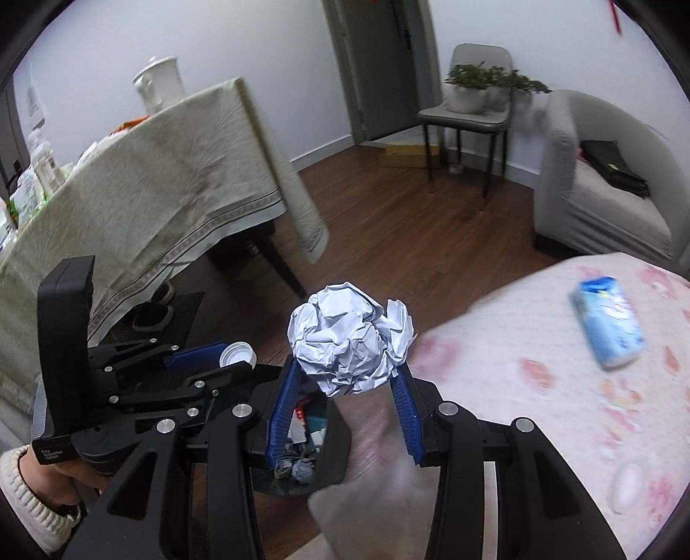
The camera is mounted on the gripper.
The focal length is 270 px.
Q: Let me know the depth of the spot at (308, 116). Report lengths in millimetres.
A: 1661
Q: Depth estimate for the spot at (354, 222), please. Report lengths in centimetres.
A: 119.3
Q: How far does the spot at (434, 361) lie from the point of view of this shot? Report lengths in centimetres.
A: 17.1
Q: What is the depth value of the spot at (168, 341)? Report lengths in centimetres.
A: 91.4
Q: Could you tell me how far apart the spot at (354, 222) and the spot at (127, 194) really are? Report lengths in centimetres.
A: 99.1
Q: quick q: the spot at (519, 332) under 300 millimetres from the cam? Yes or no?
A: Yes.
